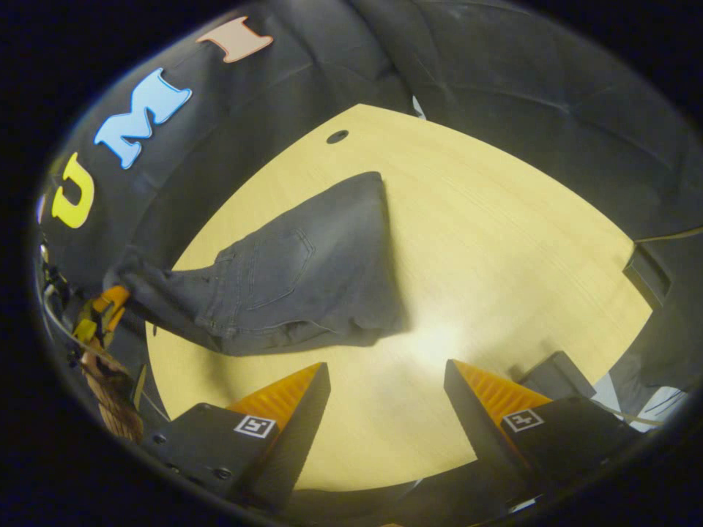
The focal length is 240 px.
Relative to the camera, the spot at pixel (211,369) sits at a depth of 33 centimetres.
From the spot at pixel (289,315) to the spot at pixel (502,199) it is 28 centimetres.
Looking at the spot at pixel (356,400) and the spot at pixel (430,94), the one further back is the spot at pixel (430,94).
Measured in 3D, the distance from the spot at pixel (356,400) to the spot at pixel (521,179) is 35 centimetres.
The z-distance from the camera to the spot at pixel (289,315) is 23 centimetres.
